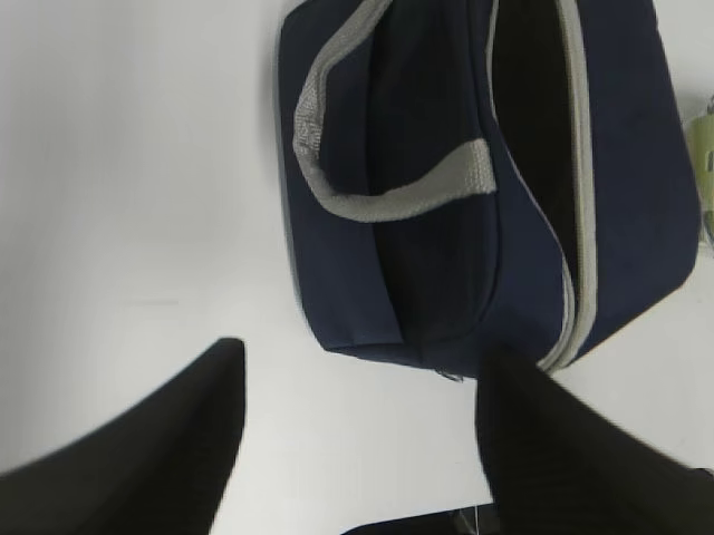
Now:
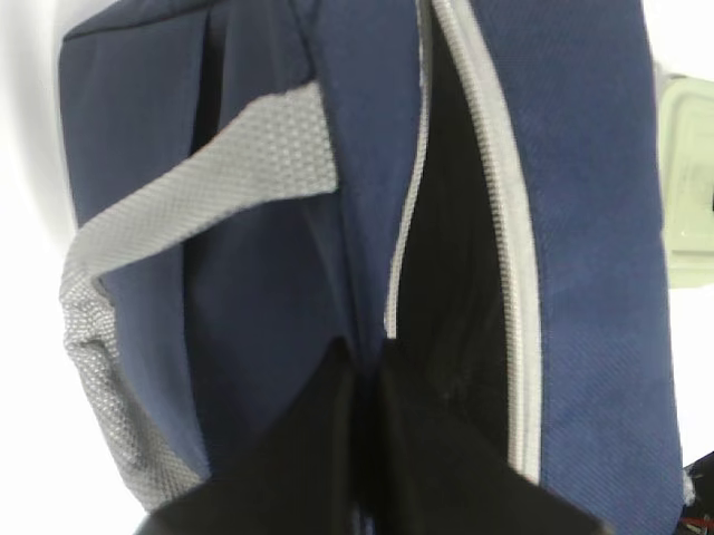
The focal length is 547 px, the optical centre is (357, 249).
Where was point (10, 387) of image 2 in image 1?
[208, 220]
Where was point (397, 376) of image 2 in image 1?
on the gripper
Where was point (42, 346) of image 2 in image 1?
[234, 197]
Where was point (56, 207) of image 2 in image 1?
[261, 106]
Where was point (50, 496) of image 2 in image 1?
[216, 312]
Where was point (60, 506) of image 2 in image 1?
[221, 322]
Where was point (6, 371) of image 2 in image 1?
[207, 208]
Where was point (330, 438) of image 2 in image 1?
on the gripper
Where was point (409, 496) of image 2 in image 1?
on the gripper
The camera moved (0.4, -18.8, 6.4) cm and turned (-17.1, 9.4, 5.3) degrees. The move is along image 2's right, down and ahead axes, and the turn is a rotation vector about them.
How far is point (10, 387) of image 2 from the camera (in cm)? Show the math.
In image 1: (208, 220)
Lens distortion: small
With the camera's turn undone = (208, 220) rotated by (17.1, -9.4, -5.3) degrees = (82, 61)
Parallax in y = 61 − 387 = -326 px
Pixels from centre = 61 − 249 = -188 px
Depth = (focal length × move down − pixels from centre × move ahead) / parallax = (547 × (-18.8) − (-188) × 6.4) / (-326) = (-10283.6 − (-1203.2)) / (-326) = -9080.4 / (-326) = 27.9 cm
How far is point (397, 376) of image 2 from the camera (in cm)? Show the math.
In image 1: it moves with the camera, so can't triangulate
Depth ≈ 9.9 cm
